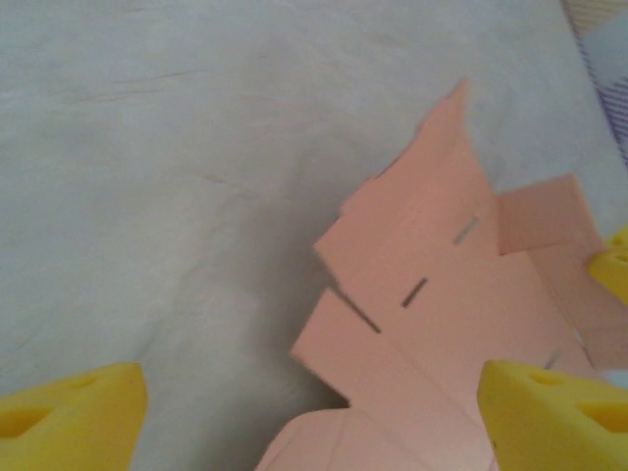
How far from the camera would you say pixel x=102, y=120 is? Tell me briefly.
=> From the viewpoint of this photo, pixel x=102, y=120 is 6.9 in away.
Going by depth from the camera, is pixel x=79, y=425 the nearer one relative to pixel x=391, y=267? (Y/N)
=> Y
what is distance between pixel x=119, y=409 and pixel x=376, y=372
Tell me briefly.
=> The vector from pixel x=119, y=409 to pixel x=376, y=372 has a length of 5.5 in.
